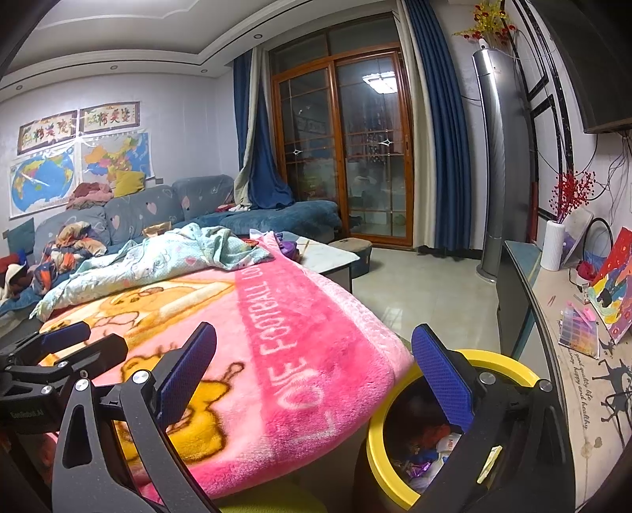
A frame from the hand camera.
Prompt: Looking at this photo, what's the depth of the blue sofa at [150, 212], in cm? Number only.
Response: 222

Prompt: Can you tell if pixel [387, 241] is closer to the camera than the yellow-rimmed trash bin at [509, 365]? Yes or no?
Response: no

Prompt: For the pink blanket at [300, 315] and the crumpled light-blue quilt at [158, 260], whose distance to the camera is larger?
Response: crumpled light-blue quilt

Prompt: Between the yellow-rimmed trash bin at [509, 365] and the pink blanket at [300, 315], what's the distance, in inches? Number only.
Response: 14

